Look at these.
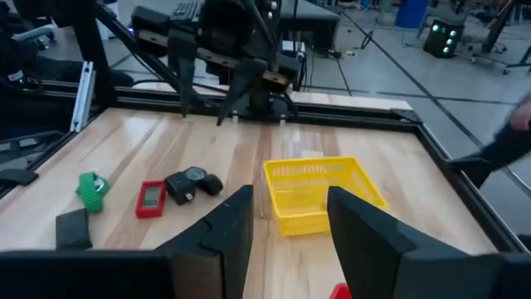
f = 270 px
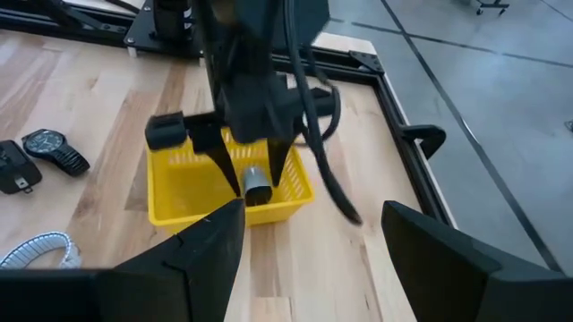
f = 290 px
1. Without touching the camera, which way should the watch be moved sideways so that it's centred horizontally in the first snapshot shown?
Right
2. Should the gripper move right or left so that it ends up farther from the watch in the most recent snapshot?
Right
